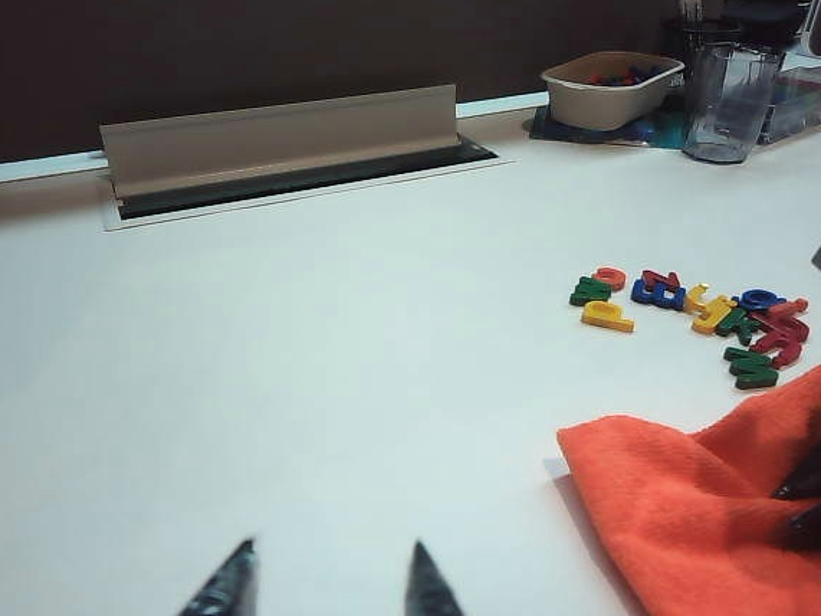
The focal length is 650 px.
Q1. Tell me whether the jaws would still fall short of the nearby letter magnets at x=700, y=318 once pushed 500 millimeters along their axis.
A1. No

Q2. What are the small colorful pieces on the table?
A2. They are toy letters, probably plastic letter magnets.

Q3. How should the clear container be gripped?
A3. Gently, by its sides, keeping it upright.

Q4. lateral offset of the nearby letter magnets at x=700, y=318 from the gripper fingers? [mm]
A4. Right: 199 millimeters

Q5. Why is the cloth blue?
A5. The cloth isn't blue; it's bright orange-red.

